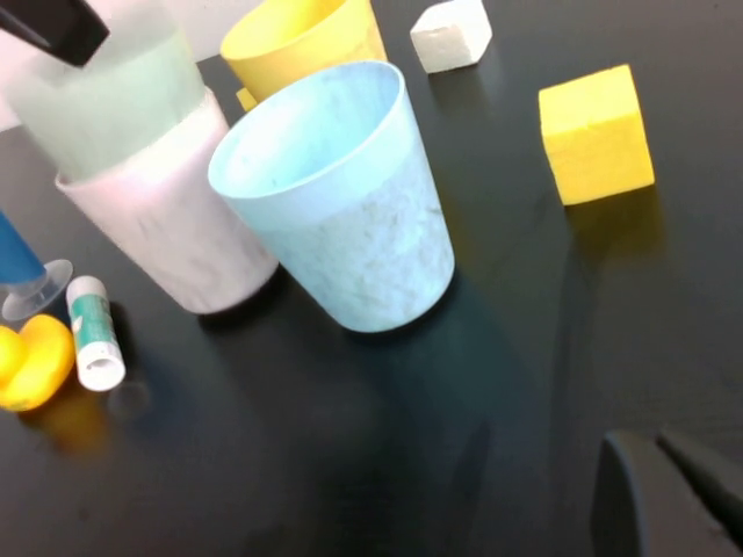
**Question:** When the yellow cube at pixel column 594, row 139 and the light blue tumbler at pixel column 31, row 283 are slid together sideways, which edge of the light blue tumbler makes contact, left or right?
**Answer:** Right.

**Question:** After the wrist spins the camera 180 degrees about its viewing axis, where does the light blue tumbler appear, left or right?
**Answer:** Right.

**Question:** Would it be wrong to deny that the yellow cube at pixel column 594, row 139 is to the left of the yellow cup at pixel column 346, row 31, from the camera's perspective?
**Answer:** No.

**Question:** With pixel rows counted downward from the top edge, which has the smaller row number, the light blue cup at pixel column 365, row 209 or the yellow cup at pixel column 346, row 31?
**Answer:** The yellow cup.

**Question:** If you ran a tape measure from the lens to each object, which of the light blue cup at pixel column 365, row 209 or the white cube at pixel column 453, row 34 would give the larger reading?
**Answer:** The white cube.

